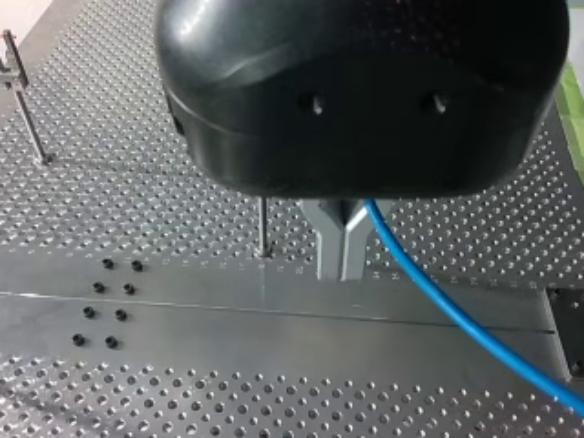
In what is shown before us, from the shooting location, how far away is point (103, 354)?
1.651ft

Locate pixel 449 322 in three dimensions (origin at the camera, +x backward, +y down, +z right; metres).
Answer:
(-0.537, 0.100, 0.153)

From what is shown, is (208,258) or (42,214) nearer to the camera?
(208,258)

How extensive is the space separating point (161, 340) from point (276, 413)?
5.06 inches

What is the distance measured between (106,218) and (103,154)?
11.3cm

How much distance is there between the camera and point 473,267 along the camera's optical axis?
584 millimetres

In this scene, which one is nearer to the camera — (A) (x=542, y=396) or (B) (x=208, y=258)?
(A) (x=542, y=396)

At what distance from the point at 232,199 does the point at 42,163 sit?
0.787 feet

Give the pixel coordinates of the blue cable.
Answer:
(455, 316)

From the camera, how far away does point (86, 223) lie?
0.614m

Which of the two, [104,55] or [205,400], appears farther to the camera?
[104,55]

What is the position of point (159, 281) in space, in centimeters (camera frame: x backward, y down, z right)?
(-56.1, 6.4, -13.4)

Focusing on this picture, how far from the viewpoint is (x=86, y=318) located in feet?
1.737

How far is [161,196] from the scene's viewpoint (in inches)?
25.47

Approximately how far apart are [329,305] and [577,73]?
1.911ft

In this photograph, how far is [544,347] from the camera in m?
0.520

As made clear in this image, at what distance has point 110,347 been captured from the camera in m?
0.508

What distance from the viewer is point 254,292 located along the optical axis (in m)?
0.554
